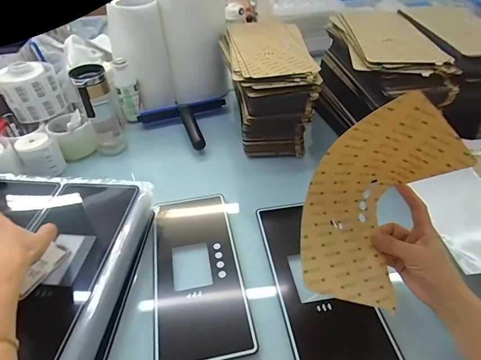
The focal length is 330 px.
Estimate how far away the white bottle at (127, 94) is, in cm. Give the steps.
Edge pixels: (118, 57), (137, 121)
Actual span ~ 15.9 cm
Apparent span = sqrt((137 - 118)**2 + (121 - 57)**2) = 67 px
Depth = focal length * actual span / apparent span = 330 * 15.9 / 67 = 78.3 cm
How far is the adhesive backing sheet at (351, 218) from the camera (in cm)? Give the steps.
Edge pixels: (420, 91), (311, 291)
Actual span ~ 25.6 cm
Apparent span = sqrt((420 - 311)**2 + (291 - 91)**2) = 228 px
Depth = focal length * actual span / apparent span = 330 * 25.6 / 228 = 37.1 cm
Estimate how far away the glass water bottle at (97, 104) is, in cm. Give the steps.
Edge pixels: (83, 64), (119, 153)
Actual span ~ 20.1 cm
Apparent span = sqrt((119 - 83)**2 + (153 - 64)**2) = 96 px
Depth = focal length * actual span / apparent span = 330 * 20.1 / 96 = 69.1 cm
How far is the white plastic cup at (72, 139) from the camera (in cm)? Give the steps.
Edge pixels: (60, 115), (87, 156)
Actual span ~ 10.8 cm
Apparent span = sqrt((87 - 60)**2 + (156 - 115)**2) = 49 px
Depth = focal length * actual span / apparent span = 330 * 10.8 / 49 = 72.7 cm
